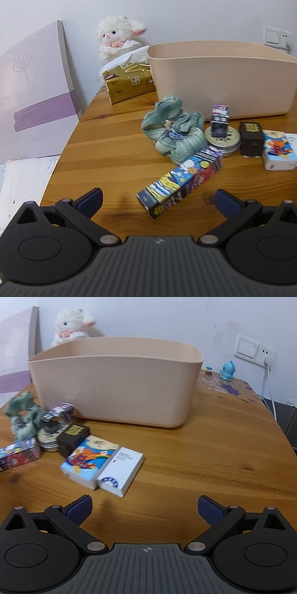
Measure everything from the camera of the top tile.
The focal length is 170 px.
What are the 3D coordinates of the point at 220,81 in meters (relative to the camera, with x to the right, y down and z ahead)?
(0.105, -0.099, 0.220)

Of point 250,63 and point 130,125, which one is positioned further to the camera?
point 130,125

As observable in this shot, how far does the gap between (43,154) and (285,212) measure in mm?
889

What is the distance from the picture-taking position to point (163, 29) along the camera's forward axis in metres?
0.51

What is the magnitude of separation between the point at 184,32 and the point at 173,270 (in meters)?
0.68

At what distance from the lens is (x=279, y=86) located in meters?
0.21

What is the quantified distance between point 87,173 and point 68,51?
57.1 centimetres

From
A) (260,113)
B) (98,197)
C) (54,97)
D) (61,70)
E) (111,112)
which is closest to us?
(98,197)

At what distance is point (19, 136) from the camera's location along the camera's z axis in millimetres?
666

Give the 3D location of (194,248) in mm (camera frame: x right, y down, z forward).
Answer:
(16, 37, 54)

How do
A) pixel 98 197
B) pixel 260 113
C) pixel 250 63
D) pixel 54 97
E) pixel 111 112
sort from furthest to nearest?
1. pixel 54 97
2. pixel 111 112
3. pixel 260 113
4. pixel 250 63
5. pixel 98 197

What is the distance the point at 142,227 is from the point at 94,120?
10.69 inches

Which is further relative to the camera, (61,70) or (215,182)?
(61,70)

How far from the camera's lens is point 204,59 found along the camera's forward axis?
0.20m

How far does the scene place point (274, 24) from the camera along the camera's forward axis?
1.403ft

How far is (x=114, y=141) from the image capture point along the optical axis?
0.29 meters

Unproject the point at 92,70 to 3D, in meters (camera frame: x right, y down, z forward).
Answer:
(-0.230, -0.311, 0.613)

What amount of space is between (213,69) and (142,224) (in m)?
0.22

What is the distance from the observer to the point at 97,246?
0.06m

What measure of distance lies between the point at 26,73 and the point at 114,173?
634 millimetres

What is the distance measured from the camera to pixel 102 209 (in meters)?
0.20

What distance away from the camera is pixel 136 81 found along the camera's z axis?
1.287 ft

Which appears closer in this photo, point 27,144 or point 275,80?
point 275,80
